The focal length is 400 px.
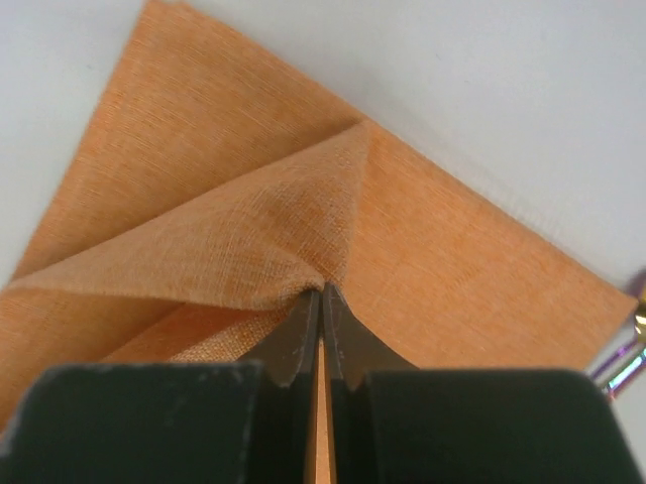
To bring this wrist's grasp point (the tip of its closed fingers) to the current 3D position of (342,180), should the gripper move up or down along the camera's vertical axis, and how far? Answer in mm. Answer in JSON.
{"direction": "up", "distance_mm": 50}

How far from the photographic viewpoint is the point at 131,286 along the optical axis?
163 mm

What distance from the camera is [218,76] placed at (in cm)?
23.9

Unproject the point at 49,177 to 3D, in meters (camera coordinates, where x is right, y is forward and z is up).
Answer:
(-0.180, 0.255, 0.046)

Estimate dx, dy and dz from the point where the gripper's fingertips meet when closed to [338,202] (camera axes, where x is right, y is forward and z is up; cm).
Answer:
(0.8, 3.0, 3.8)

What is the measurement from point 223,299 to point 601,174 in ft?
0.85

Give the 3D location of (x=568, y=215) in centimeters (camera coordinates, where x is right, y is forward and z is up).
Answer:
(16.7, 26.6, 2.2)

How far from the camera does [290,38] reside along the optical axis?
239 millimetres

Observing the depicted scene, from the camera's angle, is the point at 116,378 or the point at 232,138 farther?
the point at 232,138

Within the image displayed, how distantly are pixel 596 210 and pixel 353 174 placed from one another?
0.597ft

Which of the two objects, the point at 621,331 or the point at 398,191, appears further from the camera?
the point at 621,331

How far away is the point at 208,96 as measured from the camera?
242 mm

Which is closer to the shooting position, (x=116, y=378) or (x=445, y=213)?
(x=116, y=378)

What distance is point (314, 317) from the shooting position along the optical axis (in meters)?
0.11

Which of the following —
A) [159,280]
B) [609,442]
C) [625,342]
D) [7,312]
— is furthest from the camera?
[625,342]

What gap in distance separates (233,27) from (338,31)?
6.4 cm

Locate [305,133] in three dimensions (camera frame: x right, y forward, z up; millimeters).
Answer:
(-12, 248, 72)

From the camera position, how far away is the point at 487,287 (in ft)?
0.89

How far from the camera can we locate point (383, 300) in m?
0.27

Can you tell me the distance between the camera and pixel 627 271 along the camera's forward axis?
0.902ft

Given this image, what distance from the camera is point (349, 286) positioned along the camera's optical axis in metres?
0.27

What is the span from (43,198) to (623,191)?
38.8 centimetres

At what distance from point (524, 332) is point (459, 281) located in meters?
0.06

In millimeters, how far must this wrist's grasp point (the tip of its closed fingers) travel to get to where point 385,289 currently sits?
130

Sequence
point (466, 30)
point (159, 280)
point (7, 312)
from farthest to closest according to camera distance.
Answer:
1. point (7, 312)
2. point (466, 30)
3. point (159, 280)

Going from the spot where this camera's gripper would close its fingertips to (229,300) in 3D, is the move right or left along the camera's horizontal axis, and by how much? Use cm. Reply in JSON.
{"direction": "left", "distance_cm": 3.3}

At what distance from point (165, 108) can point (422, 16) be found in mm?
168
